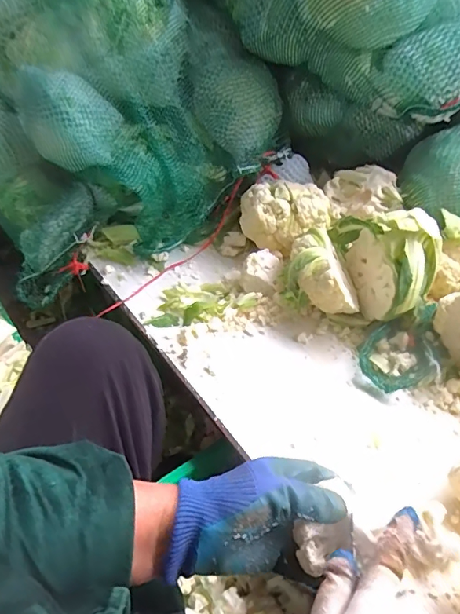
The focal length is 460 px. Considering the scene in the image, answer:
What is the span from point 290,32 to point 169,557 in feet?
2.56

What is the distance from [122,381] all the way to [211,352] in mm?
189

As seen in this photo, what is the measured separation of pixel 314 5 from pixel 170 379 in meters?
0.74

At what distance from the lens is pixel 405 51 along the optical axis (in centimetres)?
71.5

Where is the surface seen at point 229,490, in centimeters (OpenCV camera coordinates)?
(0.0, 14.4, 36.1)

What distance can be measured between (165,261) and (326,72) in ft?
1.44

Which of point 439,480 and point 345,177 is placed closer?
point 439,480

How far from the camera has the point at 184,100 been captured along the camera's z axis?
860 mm

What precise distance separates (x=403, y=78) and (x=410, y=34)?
65 millimetres

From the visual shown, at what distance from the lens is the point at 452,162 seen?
0.75m

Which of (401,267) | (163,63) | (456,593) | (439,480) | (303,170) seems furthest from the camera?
(303,170)

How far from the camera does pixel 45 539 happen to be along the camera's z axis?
0.33 meters

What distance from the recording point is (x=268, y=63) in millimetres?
844

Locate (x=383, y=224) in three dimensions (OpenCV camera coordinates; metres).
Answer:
(0.226, -0.121, 0.678)

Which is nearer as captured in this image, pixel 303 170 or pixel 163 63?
pixel 163 63

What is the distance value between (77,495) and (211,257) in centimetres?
54.0

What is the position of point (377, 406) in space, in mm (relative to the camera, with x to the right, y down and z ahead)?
(199, 133, 617)

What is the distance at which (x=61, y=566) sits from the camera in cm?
32.7

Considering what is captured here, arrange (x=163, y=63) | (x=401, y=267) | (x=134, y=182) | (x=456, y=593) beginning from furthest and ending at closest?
(x=163, y=63)
(x=134, y=182)
(x=401, y=267)
(x=456, y=593)

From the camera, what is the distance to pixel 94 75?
80.7 centimetres

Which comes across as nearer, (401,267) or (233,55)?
(401,267)

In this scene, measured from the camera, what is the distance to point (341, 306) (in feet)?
2.14

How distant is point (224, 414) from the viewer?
605 mm
